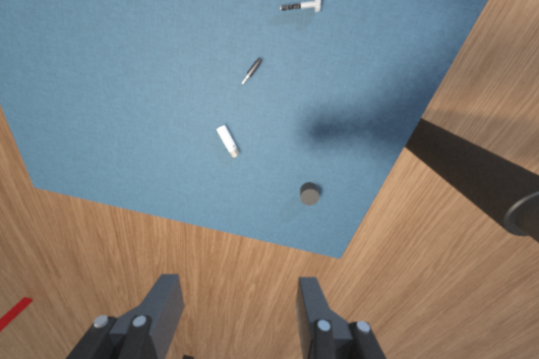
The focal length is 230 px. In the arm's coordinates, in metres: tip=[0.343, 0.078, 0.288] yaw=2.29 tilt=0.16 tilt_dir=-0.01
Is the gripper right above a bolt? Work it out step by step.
Bolt: pixel (305, 5)
Where the gripper would land: (274, 135)
Gap right in the picture ≈ 0.028 m
Gap up in the picture ≈ 0.151 m
Picture right, in the arm's axes = (cos(yaw), sin(yaw)) = (cos(2.29), sin(2.29)) = (-0.659, 0.752)
Picture up, in the arm's axes = (-sin(yaw), cos(yaw)) = (-0.752, -0.659)
Move = gap right × picture right + gap up × picture up = 0.028 × (-0.659, 0.752) + 0.151 × (-0.752, -0.659) = (-0.132, -0.078) m
Goal = tip + move = (0.343, 0.078) + (-0.132, -0.078) = (0.211, 0.000) m
Distance to move = √((-0.132)² + (-0.078)²) = 0.153 m
Lined up (within 0.02 m)? 0.153 ≥ 0.02, so no
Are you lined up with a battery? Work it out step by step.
Battery: pixel (228, 141)
Where the gripper would land: (274, 135)
Gap right in the picture ≈ -0.071 m
Gap up in the picture ≈ -0.008 m
Picture right, in the arm's axes = (cos(yaw), sin(yaw)) = (cos(2.29), sin(2.29)) = (-0.659, 0.752)
Picture up, in the arm's axes = (-sin(yaw), cos(yaw)) = (-0.752, -0.659)
Move = gap right × picture right + gap up × picture up = -0.071 × (-0.659, 0.752) + (-0.008) × (-0.752, -0.659) = (0.053, -0.048) m
Goal = tip + move = (0.343, 0.078) + (0.053, -0.048) = (0.396, 0.030) m
Distance to move = √(0.053² + (-0.048)²) = 0.072 m
Lined up (within 0.02 m)? 0.072 ≥ 0.02, so no
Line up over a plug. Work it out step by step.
Plug: pixel (253, 69)
Where the gripper would land: (274, 135)
Gap right in the picture ≈ -0.032 m
Gap up in the picture ≈ 0.088 m
Picture right, in the arm's axes = (cos(yaw), sin(yaw)) = (cos(2.29), sin(2.29)) = (-0.659, 0.752)
Picture up, in the arm's axes = (-sin(yaw), cos(yaw)) = (-0.752, -0.659)
Move = gap right × picture right + gap up × picture up = -0.032 × (-0.659, 0.752) + 0.088 × (-0.752, -0.659) = (-0.045, -0.082) m
Goal = tip + move = (0.343, 0.078) + (-0.045, -0.082) = (0.298, -0.004) m
Distance to move = √((-0.045)² + (-0.082)²) = 0.094 m
Lined up to begin with (within 0.02 m)? 0.094 ≥ 0.02, so no
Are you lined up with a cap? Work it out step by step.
Cap: pixel (309, 194)
Where the gripper would land: (274, 135)
Gap right in the picture ≈ 0.063 m
Gap up in the picture ≈ -0.086 m
Picture right, in the arm's axes = (cos(yaw), sin(yaw)) = (cos(2.29), sin(2.29)) = (-0.659, 0.752)
Picture up, in the arm's axes = (-sin(yaw), cos(yaw)) = (-0.752, -0.659)
Move = gap right × picture right + gap up × picture up = 0.063 × (-0.659, 0.752) + (-0.086) × (-0.752, -0.659) = (0.023, 0.104) m
Goal = tip + move = (0.343, 0.078) + (0.023, 0.104) = (0.366, 0.182) m
Distance to move = √(0.023² + 0.104²) = 0.107 m
Lined up (within 0.02 m)? 0.107 ≥ 0.02, so no
